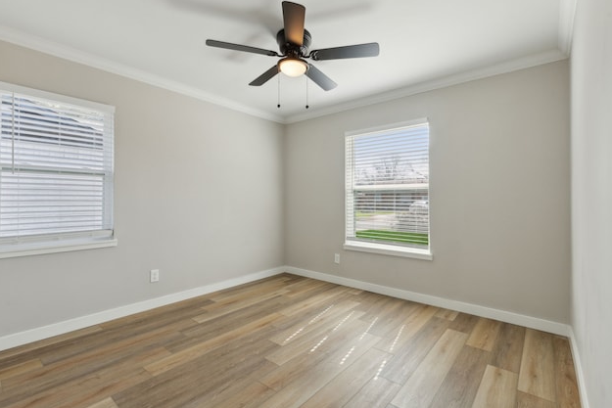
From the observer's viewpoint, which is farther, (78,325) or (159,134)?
(159,134)

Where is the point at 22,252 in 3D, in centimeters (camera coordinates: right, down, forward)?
(-236, 41, 237)

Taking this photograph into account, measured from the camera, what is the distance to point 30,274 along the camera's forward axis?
2.43m

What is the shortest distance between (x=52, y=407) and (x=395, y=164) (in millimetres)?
3658

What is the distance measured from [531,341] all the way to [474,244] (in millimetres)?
950

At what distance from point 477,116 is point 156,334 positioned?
3.79 metres

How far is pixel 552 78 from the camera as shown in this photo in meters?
2.54

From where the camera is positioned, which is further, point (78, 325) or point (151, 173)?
point (151, 173)

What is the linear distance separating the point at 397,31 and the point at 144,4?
190 cm

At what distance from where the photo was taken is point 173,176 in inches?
131

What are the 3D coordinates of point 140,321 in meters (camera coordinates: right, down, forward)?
(-1.65, 1.17, 2.84)

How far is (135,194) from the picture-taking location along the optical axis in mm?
3022

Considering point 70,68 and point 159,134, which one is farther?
point 159,134

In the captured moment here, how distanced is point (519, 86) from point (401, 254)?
6.85 feet

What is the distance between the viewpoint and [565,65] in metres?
2.50

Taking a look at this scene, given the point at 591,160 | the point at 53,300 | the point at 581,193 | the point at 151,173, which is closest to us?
the point at 591,160

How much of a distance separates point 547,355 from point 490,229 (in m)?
1.14

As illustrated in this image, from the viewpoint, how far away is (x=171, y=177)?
3320 mm

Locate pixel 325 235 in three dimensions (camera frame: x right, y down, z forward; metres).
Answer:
(0.30, 0.47, 4.24)

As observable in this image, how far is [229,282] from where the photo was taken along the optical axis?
3922 millimetres

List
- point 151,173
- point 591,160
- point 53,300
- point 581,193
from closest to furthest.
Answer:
point 591,160, point 581,193, point 53,300, point 151,173

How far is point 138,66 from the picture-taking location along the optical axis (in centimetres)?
290

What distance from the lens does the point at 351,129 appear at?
3.95m
